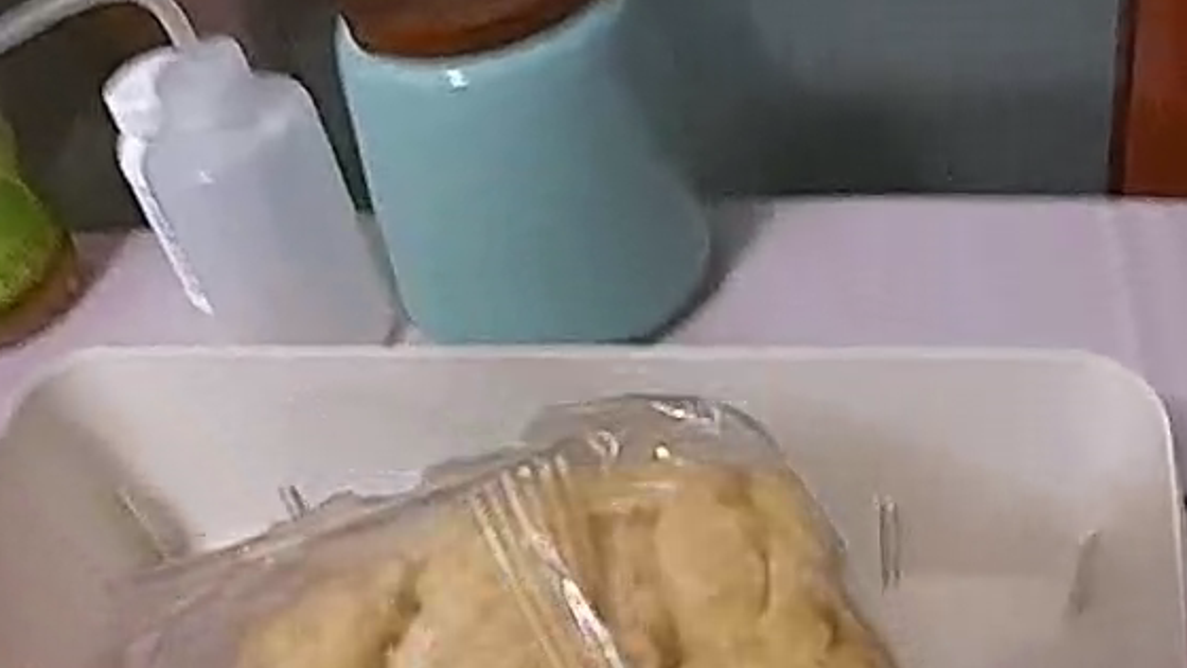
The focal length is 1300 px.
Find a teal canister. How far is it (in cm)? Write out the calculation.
Position in the image: (535, 200)
Edges: (365, 175), (644, 92)
Size in pixels = sqrt((644 - 365)**2 + (175 - 92)**2) = 291 px
Real size ~ 9.2 cm
Depth = focal length * real size / size in pixels = 1300 * 9.2 / 291 = 41.1 cm
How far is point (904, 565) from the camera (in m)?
0.35
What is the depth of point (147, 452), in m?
0.38
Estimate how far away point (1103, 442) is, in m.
0.30
